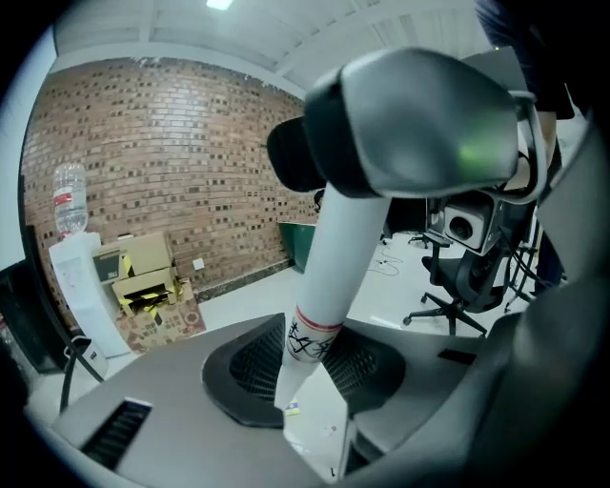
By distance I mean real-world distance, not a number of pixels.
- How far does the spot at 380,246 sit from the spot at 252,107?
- approx. 3.07m
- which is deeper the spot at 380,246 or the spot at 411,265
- the spot at 380,246
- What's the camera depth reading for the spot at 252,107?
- approx. 1.23m
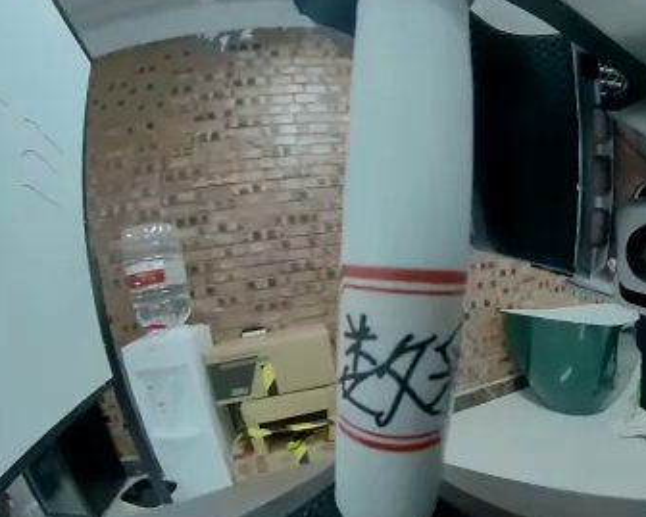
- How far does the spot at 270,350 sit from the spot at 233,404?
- approx. 0.37m
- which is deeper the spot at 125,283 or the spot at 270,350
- the spot at 125,283
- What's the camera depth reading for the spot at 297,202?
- approx. 1.52m
